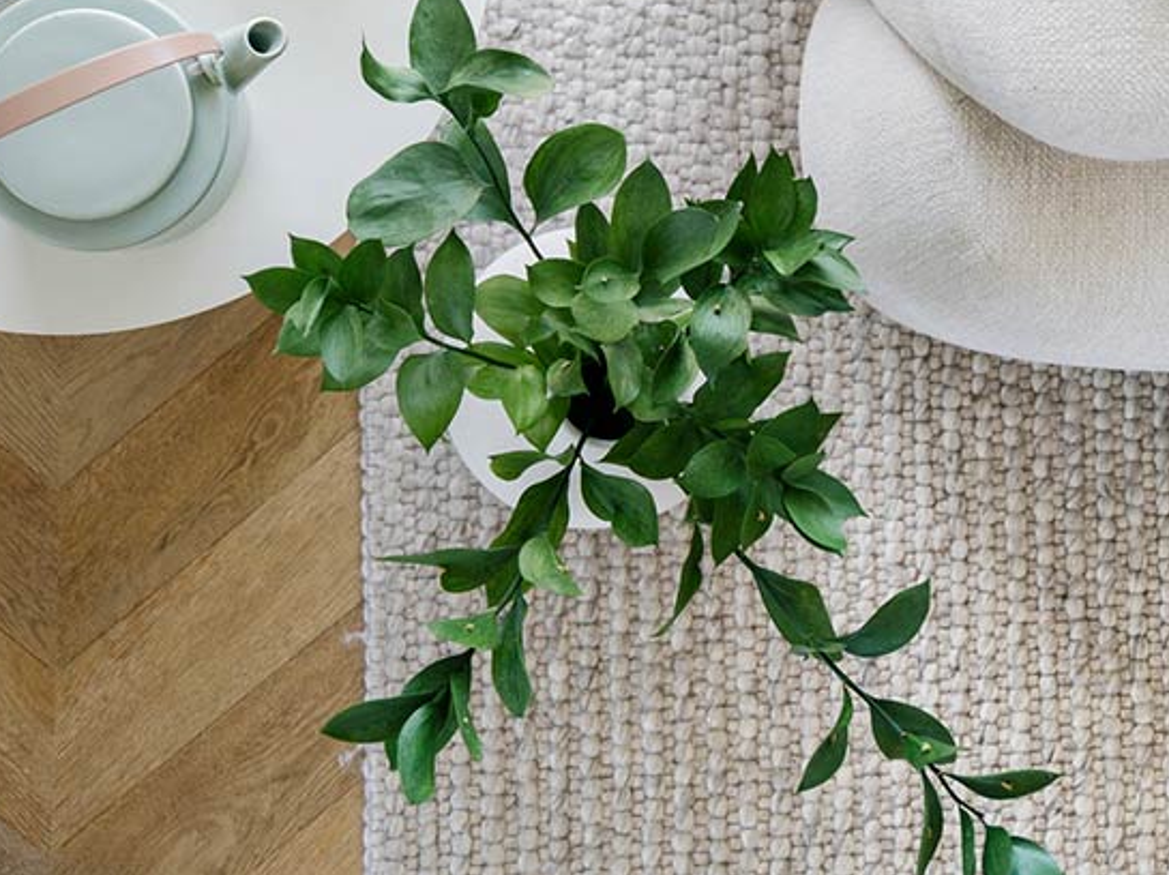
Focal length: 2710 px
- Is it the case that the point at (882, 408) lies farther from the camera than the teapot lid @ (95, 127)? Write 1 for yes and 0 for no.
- 1
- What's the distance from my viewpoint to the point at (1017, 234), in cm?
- 147.9 cm
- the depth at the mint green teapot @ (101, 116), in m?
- 1.356 m
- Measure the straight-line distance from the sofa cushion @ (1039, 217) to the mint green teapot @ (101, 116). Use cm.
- 50.7 cm
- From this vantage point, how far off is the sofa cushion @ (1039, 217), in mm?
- 1485 mm
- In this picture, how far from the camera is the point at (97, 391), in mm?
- 1803 mm
